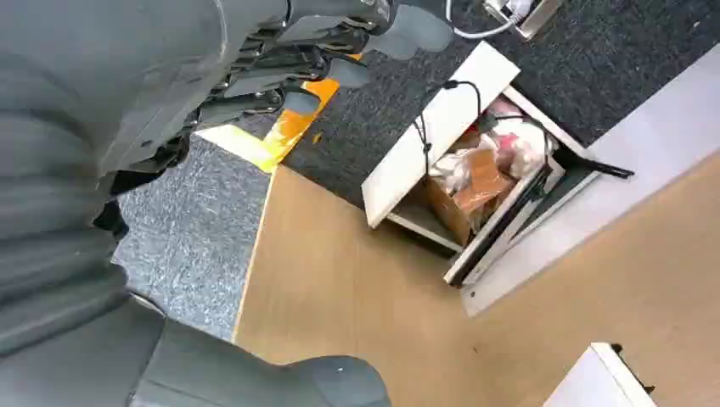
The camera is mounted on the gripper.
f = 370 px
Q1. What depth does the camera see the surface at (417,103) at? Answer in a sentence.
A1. The picture puts the surface at (417,103) at a depth of 75 cm.

